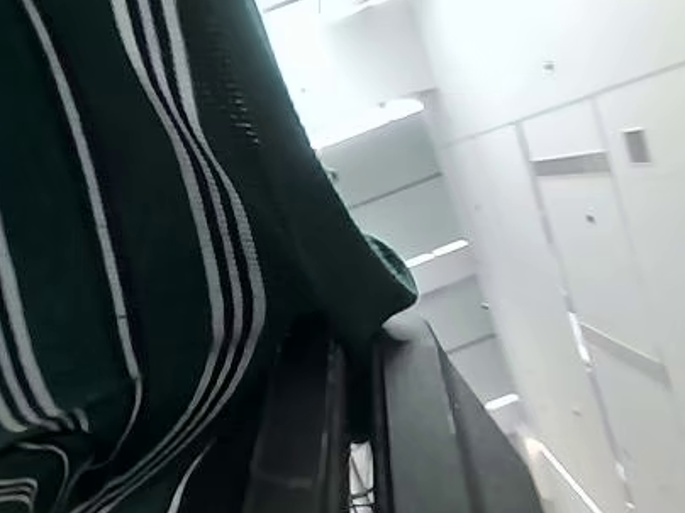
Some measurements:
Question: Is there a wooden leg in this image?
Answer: no

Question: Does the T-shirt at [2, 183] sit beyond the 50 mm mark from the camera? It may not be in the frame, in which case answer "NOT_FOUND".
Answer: yes

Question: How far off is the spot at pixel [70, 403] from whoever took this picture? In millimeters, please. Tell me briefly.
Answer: Depth: 88 mm.

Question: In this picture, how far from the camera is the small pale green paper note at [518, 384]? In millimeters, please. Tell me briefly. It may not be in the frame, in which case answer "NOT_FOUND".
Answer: NOT_FOUND

